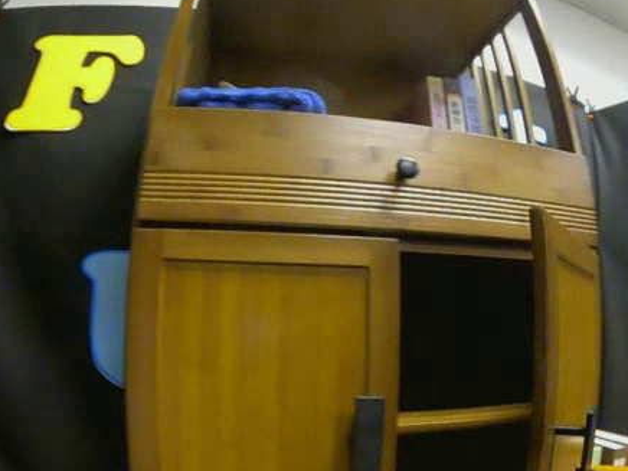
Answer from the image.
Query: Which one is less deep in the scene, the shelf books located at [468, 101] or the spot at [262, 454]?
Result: the spot at [262, 454]
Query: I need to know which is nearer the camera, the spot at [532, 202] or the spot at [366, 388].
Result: the spot at [366, 388]
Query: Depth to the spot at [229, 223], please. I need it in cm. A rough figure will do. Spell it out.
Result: forty-nine centimetres
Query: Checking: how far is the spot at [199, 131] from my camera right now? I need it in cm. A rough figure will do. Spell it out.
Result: fifty centimetres
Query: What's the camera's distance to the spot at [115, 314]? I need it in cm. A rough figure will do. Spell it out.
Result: eighty-six centimetres
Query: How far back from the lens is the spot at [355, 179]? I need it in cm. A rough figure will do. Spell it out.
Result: fifty-one centimetres
